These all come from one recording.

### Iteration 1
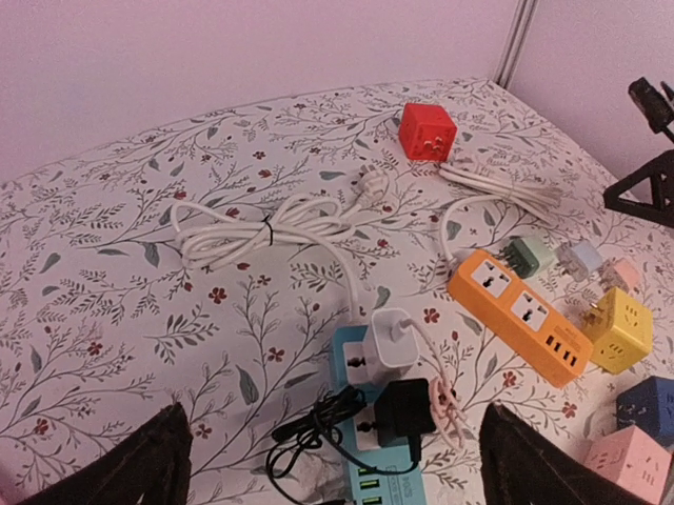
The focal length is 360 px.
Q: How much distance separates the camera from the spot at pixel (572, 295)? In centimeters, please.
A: 35.1 centimetres
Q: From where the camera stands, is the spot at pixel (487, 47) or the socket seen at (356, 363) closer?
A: The socket seen at (356, 363)
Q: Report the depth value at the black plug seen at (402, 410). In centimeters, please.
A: 19.0 centimetres
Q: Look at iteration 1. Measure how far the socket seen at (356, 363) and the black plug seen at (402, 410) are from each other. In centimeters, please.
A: 7.4 centimetres
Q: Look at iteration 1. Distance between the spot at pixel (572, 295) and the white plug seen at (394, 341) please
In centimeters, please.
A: 26.9 centimetres

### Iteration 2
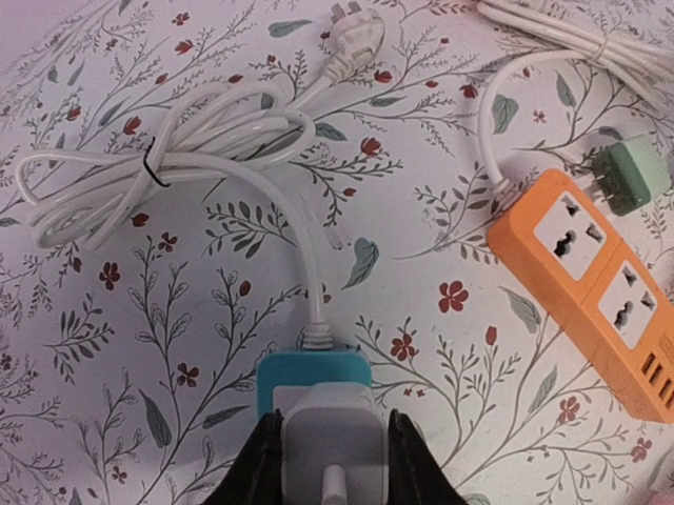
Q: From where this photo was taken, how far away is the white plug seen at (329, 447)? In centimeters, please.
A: 8.3 centimetres
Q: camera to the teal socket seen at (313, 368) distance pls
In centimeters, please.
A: 14.2 centimetres
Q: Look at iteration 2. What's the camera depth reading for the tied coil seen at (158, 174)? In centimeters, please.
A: 16.9 centimetres
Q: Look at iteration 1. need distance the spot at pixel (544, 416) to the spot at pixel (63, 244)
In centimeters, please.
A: 52.6 centimetres
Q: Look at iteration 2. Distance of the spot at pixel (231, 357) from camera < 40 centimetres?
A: Yep
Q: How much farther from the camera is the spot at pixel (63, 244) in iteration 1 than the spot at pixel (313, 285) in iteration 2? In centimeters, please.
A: 15.4 centimetres
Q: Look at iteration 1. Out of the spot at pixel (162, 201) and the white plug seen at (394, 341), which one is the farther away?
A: The spot at pixel (162, 201)
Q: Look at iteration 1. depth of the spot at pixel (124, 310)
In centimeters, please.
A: 29.3 centimetres
